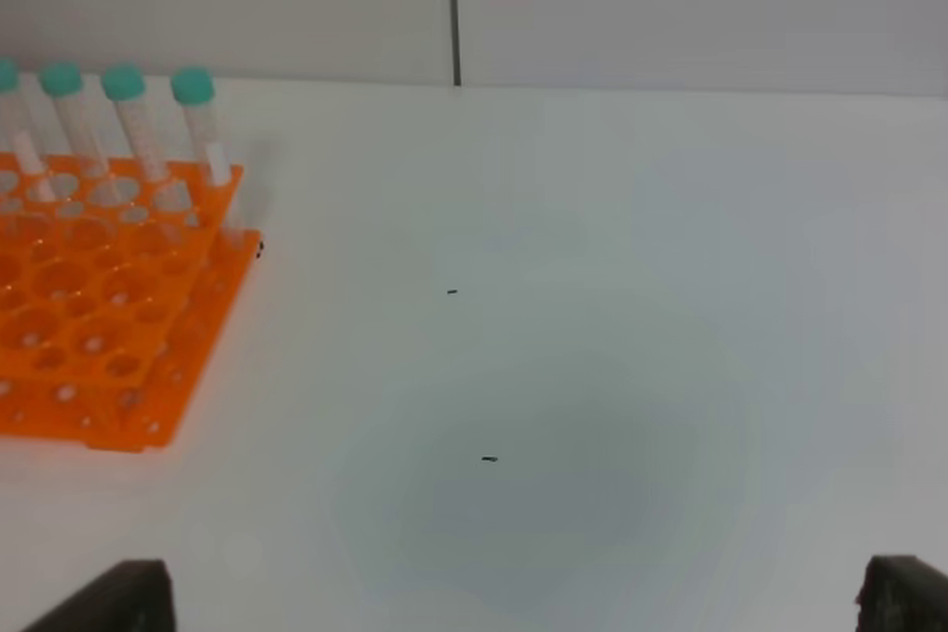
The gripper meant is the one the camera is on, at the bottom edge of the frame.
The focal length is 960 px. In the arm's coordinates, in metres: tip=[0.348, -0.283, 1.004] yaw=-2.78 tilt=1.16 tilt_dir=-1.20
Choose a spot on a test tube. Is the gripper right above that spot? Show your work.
Test tube: pixel (191, 85)
Going straight down, the gripper lands: below the image
Gap right in the image ≈ -0.141 m
Gap up in the image ≈ 0.379 m
Image right, in the arm's axes = (cos(yaw), sin(yaw)) = (cos(-2.78), sin(-2.78)) = (-0.935, -0.354)
Image up, in the arm's axes = (-sin(yaw), cos(yaw)) = (0.354, -0.935)
Move = gap right * image right + gap up * image up = -0.141 * (-0.935, -0.354) + 0.379 * (0.354, -0.935) = (0.266, -0.304) m
Target = tip + move = (0.348, -0.283) + (0.266, -0.304) = (0.614, -0.587) m
Distance to move = sqrt(0.266^2 + (-0.304)^2) = 0.404 m
Lined up (within 0.02 m)? 0.404 >= 0.02, so no
